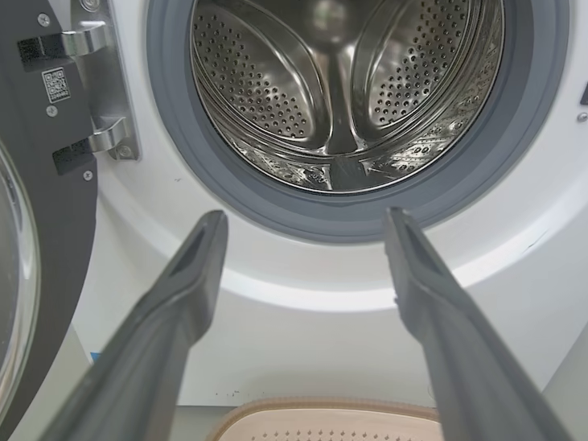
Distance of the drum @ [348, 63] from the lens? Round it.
69 centimetres

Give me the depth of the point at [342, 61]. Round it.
69 centimetres

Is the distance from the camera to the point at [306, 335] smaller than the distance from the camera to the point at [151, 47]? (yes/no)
no

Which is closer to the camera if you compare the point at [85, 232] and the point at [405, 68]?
the point at [85, 232]

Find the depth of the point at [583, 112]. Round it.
34 centimetres

